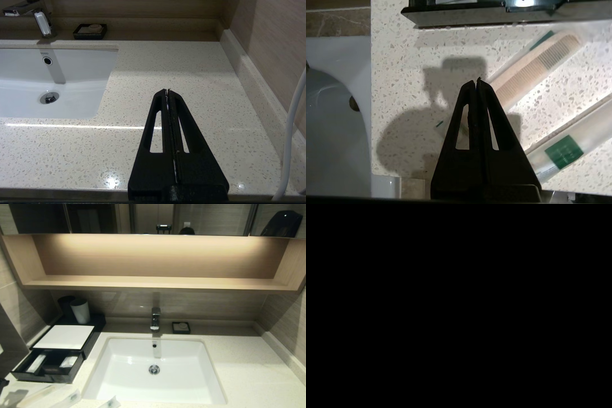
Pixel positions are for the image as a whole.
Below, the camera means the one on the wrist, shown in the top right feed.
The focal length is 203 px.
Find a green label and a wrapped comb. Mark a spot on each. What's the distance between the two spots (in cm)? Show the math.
Green label: at (564, 152), depth ≈ 18.7 cm
Wrapped comb: at (533, 67), depth ≈ 19.9 cm
Offset in the image plane ≈ 8.4 cm
Depth offset = 19.9 - 18.7 = 1.2 cm
Straight-line distance = sqrt(offset in the image plane^2 + depth offset^2) = sqrt(8.4^2 + 1.2^2) = 8.5 cm
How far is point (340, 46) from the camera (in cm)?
49.6
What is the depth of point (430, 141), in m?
0.225
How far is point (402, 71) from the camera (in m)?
0.226
